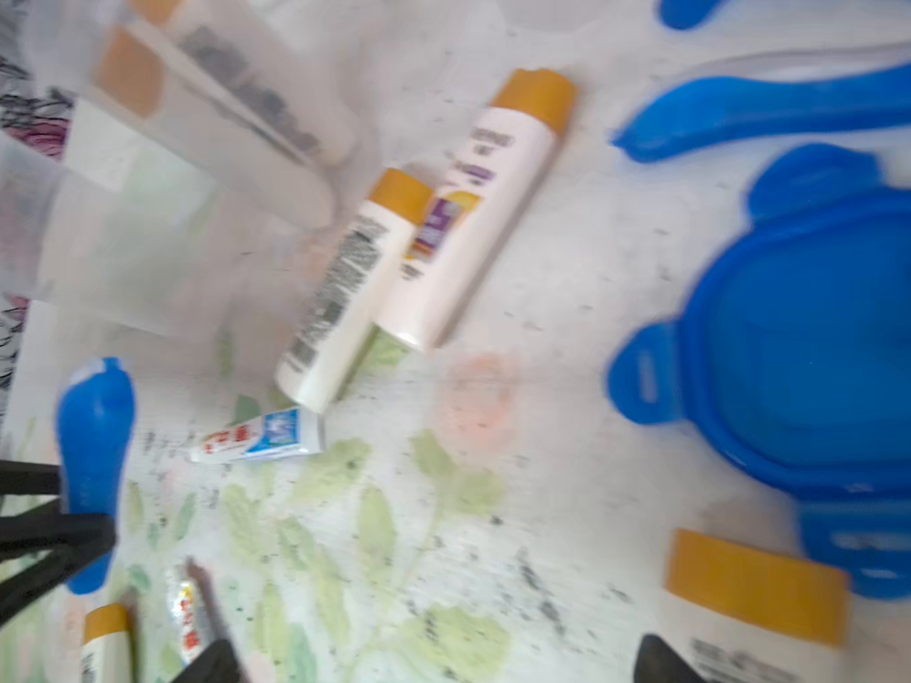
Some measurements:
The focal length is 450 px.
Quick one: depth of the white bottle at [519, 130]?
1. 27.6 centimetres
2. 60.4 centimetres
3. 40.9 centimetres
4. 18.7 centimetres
4.
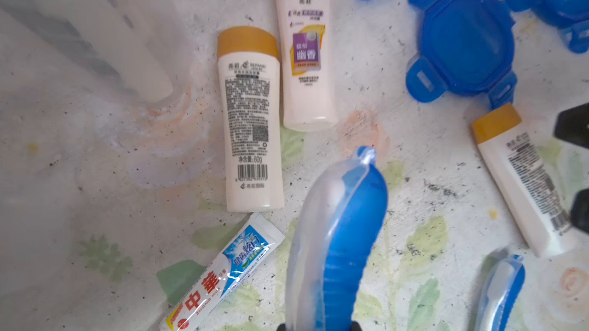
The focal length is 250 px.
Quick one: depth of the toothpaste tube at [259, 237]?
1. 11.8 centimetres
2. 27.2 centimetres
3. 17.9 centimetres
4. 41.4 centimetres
3.
